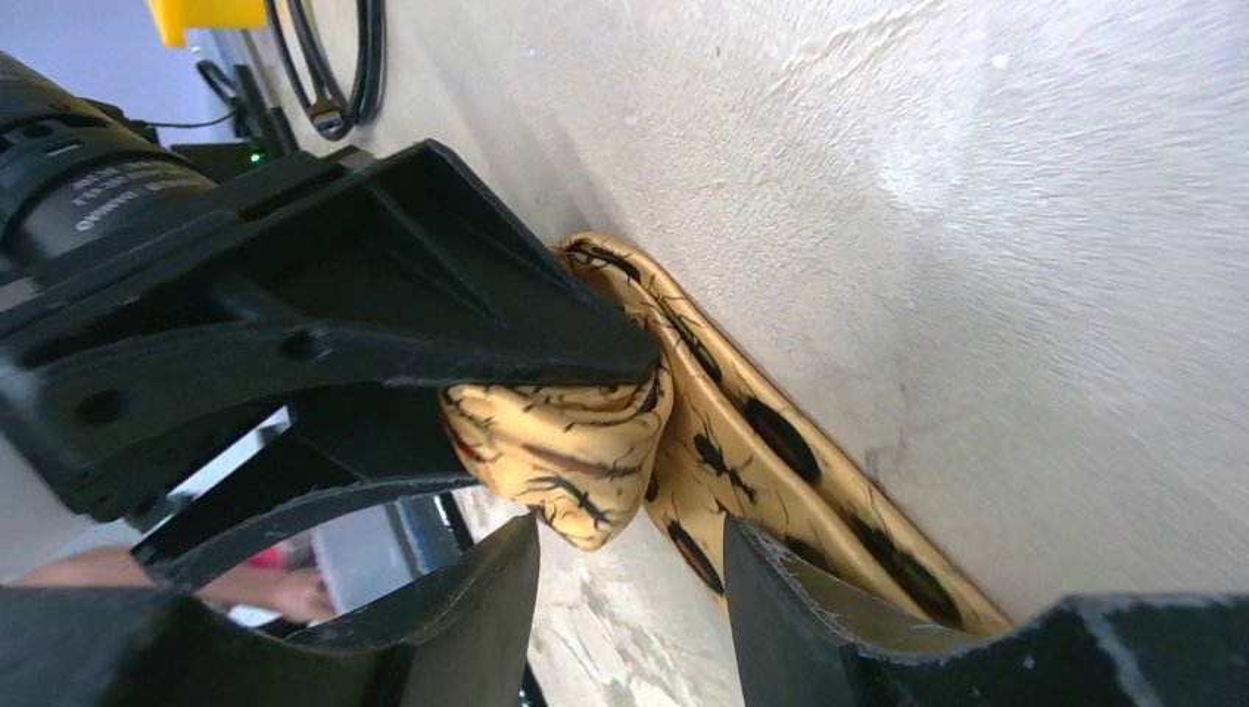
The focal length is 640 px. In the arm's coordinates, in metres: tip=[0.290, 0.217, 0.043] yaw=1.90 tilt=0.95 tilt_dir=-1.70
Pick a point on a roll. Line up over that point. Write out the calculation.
Roll: pixel (566, 441)
Where the gripper would land: (713, 477)
Gap right in the picture ≈ -0.015 m
Gap up in the picture ≈ 0.016 m
Picture right, in the arm's axes = (cos(yaw), sin(yaw)) = (cos(1.90), sin(1.90)) = (-0.323, 0.946)
Picture up, in the arm's axes = (-sin(yaw), cos(yaw)) = (-0.946, -0.323)
Move = gap right × picture right + gap up × picture up = -0.015 × (-0.323, 0.946) + 0.016 × (-0.946, -0.323) = (-0.010, -0.019) m
Goal = tip + move = (0.290, 0.217) + (-0.010, -0.019) = (0.280, 0.198) m
Length of the move = √((-0.010)² + (-0.019)²) = 0.021 m
Lined up before the move (within 0.02 m)? 0.021 ≥ 0.02, so no
